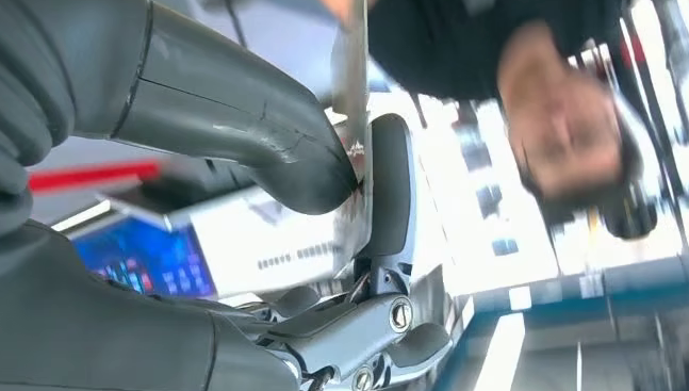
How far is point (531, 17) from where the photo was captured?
80.5 centimetres

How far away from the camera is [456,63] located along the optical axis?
0.827m

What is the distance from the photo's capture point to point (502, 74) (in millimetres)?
822

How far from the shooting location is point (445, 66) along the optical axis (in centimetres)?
83.0

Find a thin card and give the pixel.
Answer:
[356, 117]

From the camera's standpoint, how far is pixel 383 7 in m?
0.791

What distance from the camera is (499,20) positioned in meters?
0.806

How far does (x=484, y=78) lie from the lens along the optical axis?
0.835 m
